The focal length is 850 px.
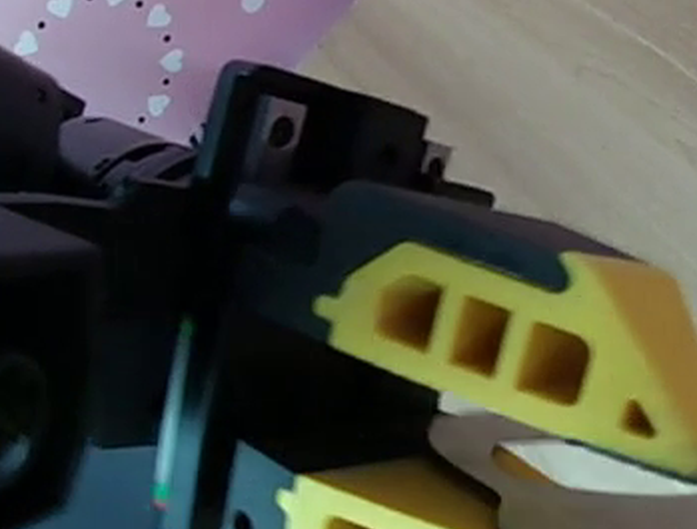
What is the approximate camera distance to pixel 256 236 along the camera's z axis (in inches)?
5.30

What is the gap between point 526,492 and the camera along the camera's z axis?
0.140 meters

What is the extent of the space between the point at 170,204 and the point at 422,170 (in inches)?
1.97

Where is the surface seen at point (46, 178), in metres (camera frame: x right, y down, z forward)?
(-0.071, -0.019, 0.182)

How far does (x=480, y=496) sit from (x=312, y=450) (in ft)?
0.099

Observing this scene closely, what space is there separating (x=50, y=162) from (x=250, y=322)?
0.243 feet

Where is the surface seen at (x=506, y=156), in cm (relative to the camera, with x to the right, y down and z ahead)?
(10.3, -7.1, 54.5)

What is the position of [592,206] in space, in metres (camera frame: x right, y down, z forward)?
(0.145, -0.035, 0.488)

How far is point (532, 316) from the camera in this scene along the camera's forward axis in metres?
0.113

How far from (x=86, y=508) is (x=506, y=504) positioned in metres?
0.702

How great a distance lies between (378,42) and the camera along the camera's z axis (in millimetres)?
673

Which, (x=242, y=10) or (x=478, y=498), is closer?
(x=478, y=498)

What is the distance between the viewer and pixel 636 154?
48.0 centimetres

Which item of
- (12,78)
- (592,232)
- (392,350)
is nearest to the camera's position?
(392,350)

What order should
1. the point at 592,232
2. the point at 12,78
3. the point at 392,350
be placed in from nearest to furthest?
the point at 392,350
the point at 12,78
the point at 592,232

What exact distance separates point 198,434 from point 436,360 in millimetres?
48

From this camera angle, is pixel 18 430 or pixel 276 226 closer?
pixel 18 430

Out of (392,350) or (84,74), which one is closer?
(392,350)

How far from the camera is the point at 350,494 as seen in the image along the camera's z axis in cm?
12.7

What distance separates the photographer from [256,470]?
0.138m

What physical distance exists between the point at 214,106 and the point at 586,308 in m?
0.076

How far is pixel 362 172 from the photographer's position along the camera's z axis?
6.19 inches

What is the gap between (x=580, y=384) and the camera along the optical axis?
115 mm
